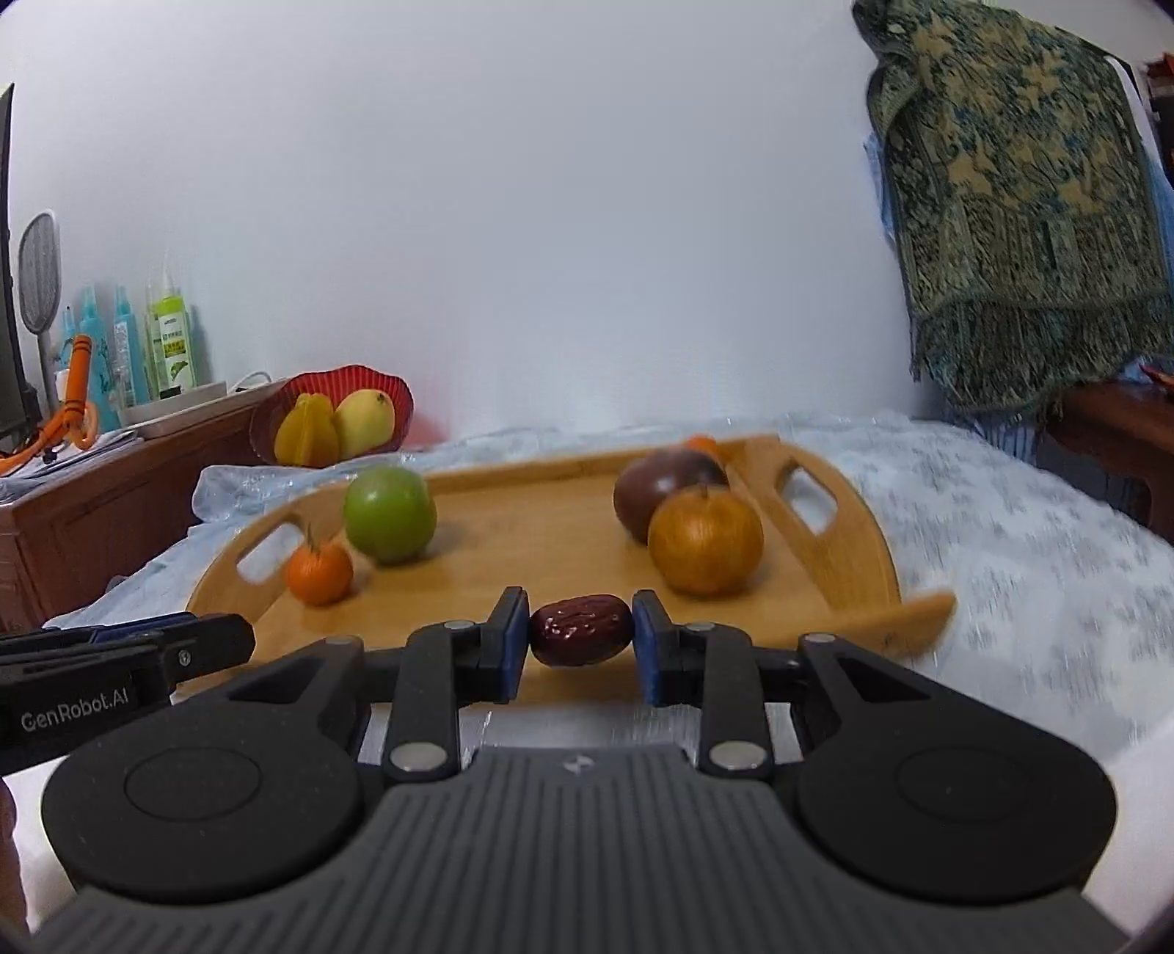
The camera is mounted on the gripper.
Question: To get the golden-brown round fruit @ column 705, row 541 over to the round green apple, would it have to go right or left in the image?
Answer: Left.

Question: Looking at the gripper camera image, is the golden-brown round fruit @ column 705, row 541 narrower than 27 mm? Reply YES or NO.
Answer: NO.

